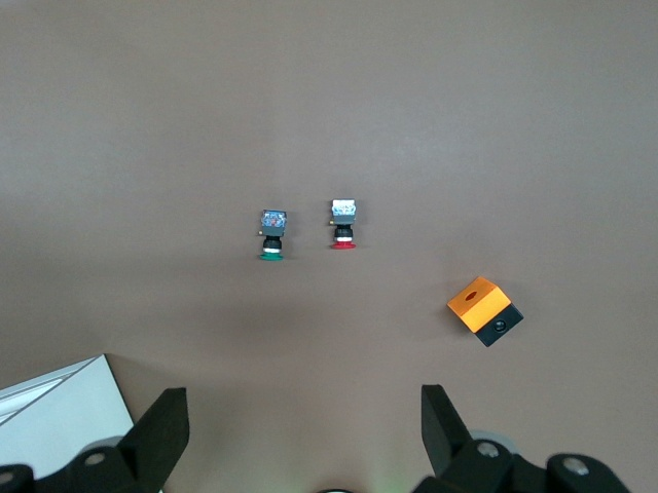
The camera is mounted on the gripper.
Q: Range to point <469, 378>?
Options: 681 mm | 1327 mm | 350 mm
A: 681 mm
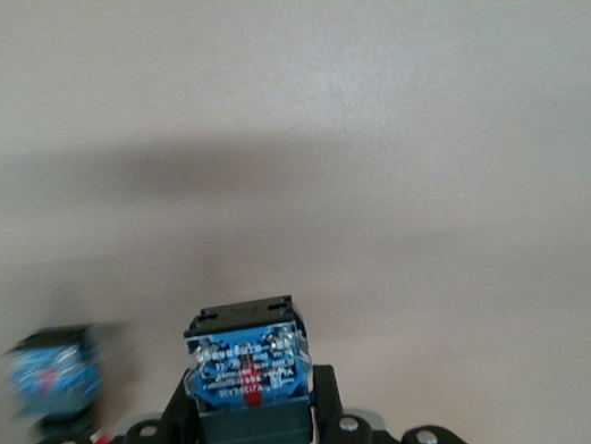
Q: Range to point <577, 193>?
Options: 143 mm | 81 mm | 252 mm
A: 252 mm
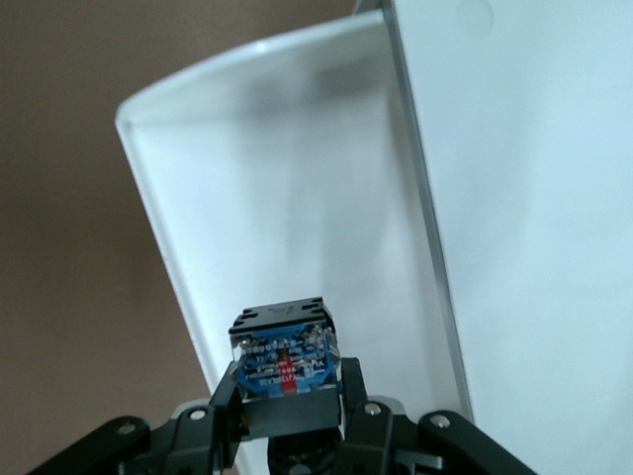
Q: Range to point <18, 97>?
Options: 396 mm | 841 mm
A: 396 mm
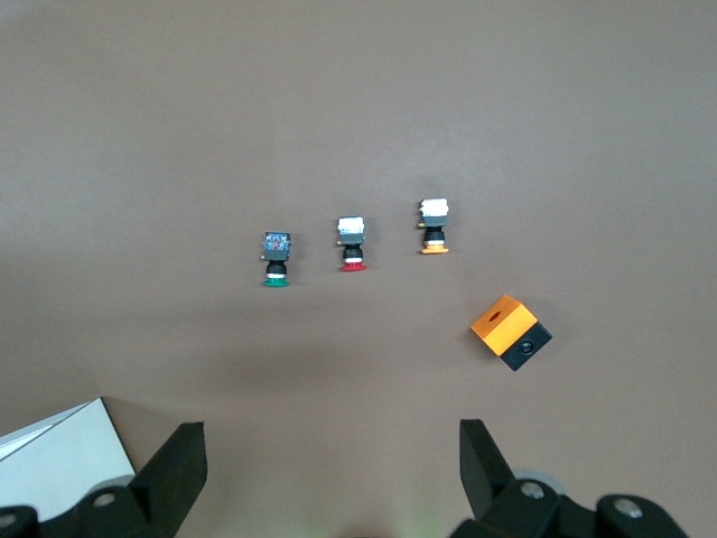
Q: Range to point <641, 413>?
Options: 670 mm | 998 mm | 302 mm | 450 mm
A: 670 mm
